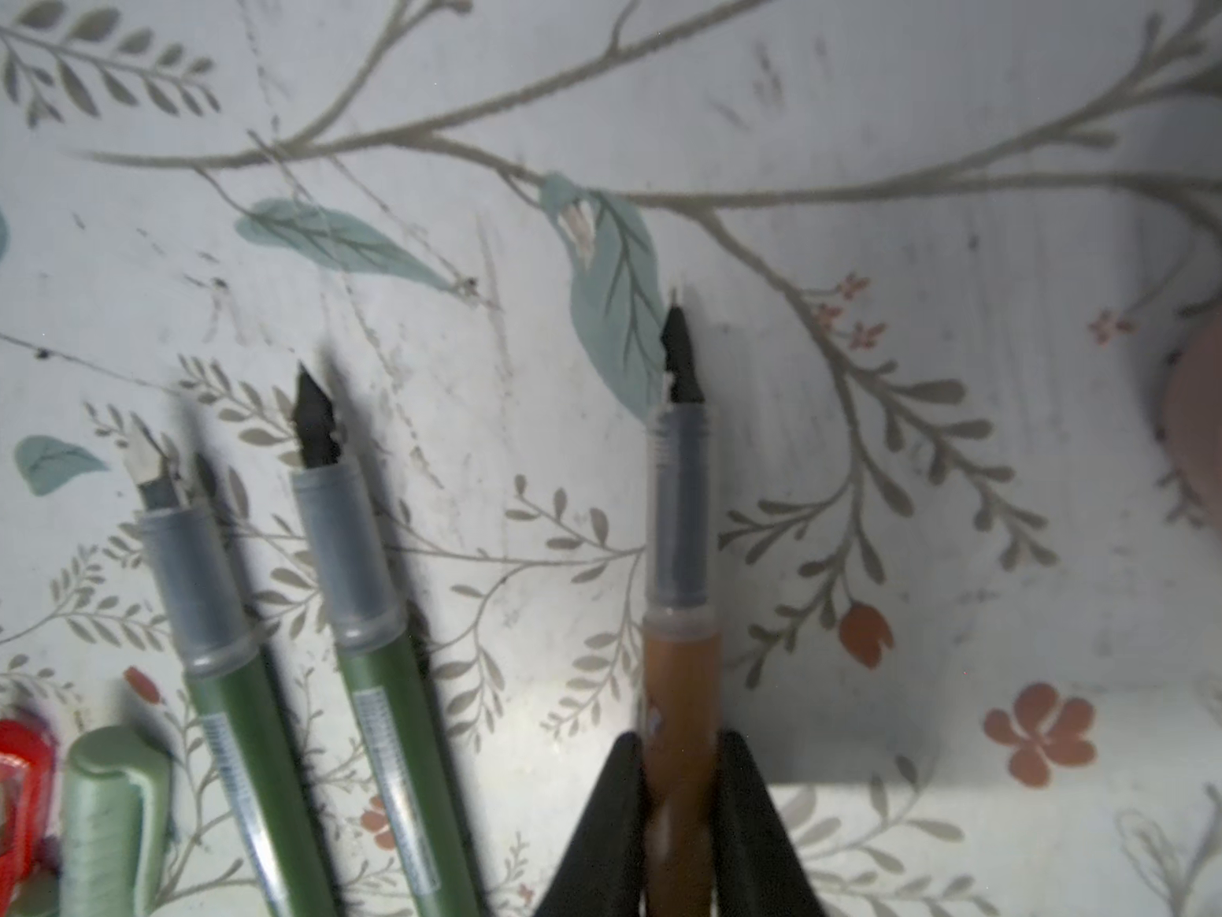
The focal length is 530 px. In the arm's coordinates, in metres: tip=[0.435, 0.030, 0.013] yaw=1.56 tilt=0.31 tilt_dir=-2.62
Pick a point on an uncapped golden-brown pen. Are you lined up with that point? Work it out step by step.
Uncapped golden-brown pen: pixel (682, 646)
Where the gripper would land: (689, 765)
Error right in the image ~ 0.001 m
Error up in the image ~ 0.028 m
Image right, in the arm's axes = (cos(yaw), sin(yaw)) = (cos(1.56), sin(1.56)) = (0.011, 1.000)
Image up, in the arm's axes = (-sin(yaw), cos(yaw)) = (-1.000, 0.011)
Move = error right * image right + error up * image up = 0.001 * (0.011, 1.000) + 0.028 * (-1.000, 0.011) = (-0.028, 0.001) m
Target = tip + move = (0.435, 0.030) + (-0.028, 0.001) = (0.407, 0.031) m
Length of the move = sqrt((-0.028)**2 + 0.001**2) = 0.028 m
Lined up (within 0.02 m)? 0.028 >= 0.02, so no
